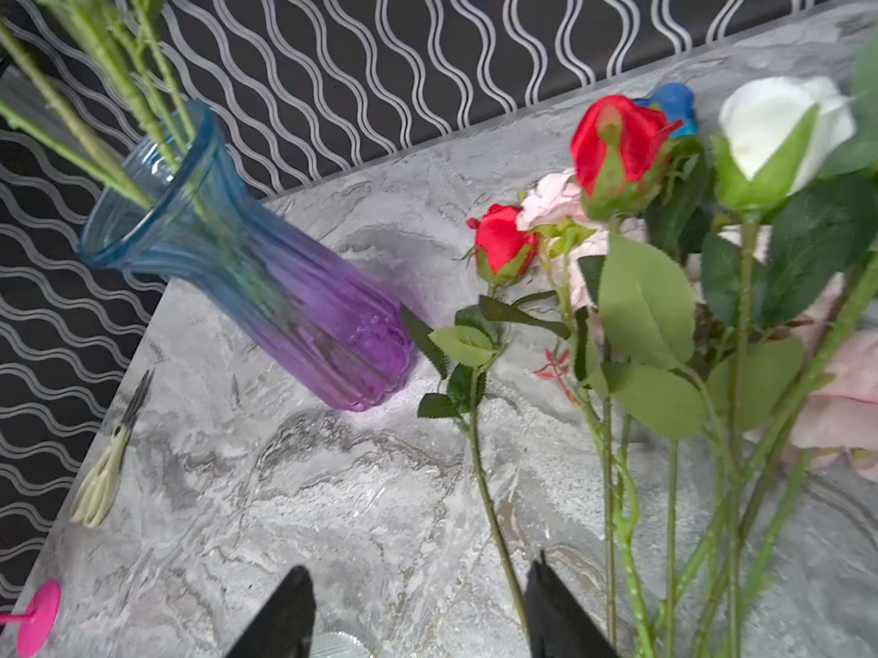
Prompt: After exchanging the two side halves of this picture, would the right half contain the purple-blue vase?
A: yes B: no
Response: A

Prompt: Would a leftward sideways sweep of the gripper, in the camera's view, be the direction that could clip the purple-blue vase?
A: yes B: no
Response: A

